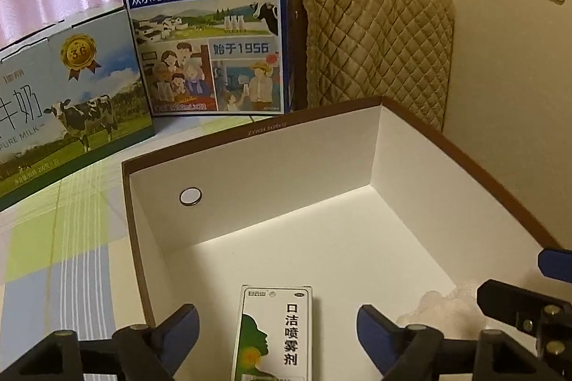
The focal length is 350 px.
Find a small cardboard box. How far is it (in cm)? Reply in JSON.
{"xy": [271, 372], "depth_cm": 21.6}
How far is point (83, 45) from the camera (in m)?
0.32
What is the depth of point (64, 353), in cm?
7.4
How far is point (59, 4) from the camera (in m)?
0.87
